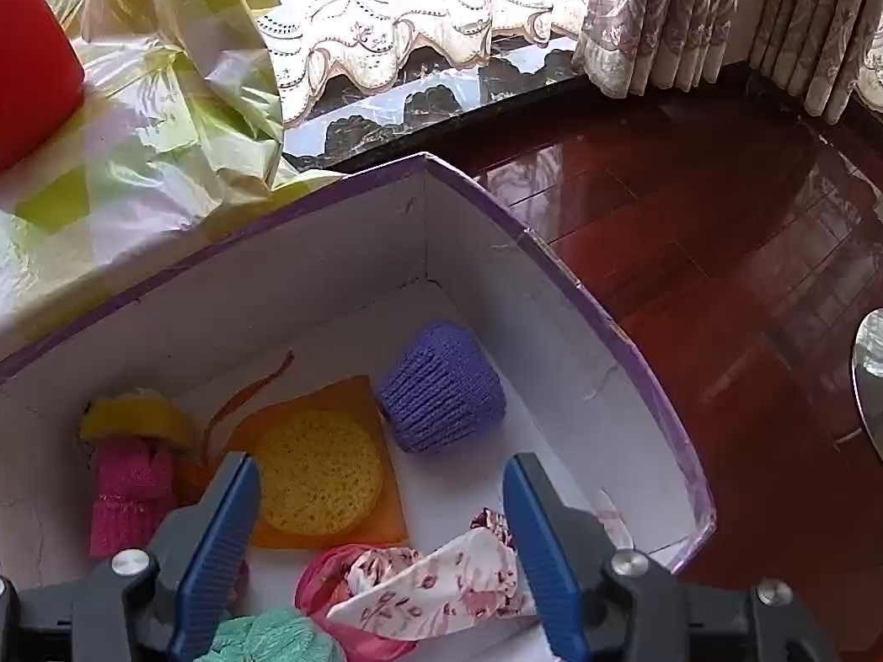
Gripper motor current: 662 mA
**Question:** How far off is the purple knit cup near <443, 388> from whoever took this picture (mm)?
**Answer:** 268 millimetres

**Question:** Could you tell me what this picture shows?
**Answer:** A gripper with two blue-padded fingers is held over an open white box containing knitted items, a sponge-like disc and pieces of fabric.

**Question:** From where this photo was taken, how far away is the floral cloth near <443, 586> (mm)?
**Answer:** 222 millimetres

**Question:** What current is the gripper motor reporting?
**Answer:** 662 mA

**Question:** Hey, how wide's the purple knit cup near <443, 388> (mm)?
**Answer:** 64 millimetres

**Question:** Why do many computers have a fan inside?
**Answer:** The fan moves air to carry heat away from parts such as the processor.

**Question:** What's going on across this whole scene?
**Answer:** A robotic or hand-held gripper is poised above a white box with purple edges that holds colourful soft items. Around the box are a shiny dark red floor, patterned curtains and a crinkled green and yellow checked covering.

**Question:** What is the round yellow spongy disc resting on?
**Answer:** An orange square piece

